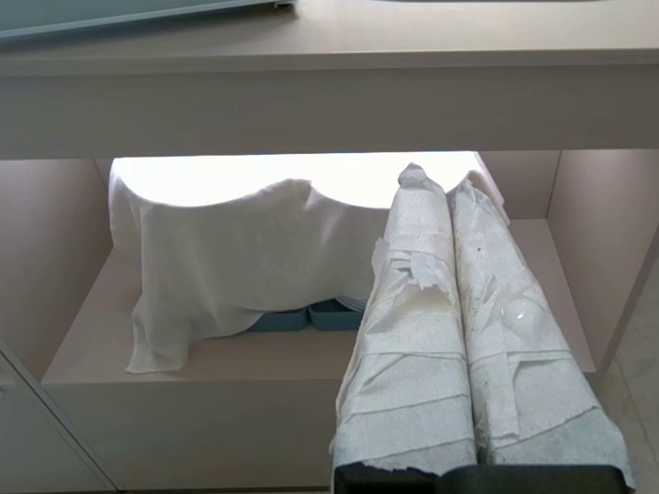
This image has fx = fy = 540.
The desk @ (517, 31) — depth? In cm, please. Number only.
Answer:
47.2
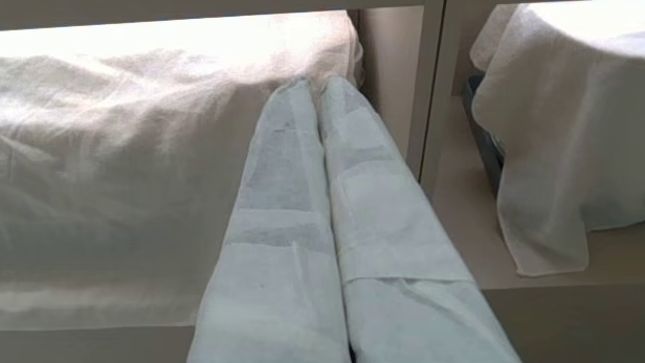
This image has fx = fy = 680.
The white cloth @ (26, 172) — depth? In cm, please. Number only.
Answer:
76.2
